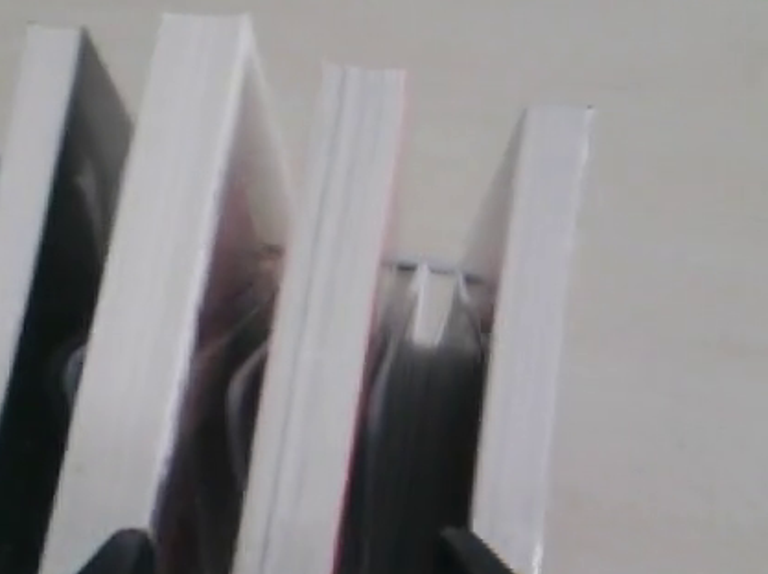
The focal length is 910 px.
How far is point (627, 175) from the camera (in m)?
0.38
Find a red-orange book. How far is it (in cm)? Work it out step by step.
Position in the image: (332, 411)
Endpoints: (255, 446), (350, 460)
Size in pixels = √((350 - 255)² + (460 - 446)²) = 96 px
True size ≈ 1.7 cm
Distance = focal length · true size / size in pixels = 910 · 1.7 / 96 = 16.1 cm
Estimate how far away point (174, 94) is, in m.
0.18
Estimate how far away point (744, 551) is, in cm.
33.6
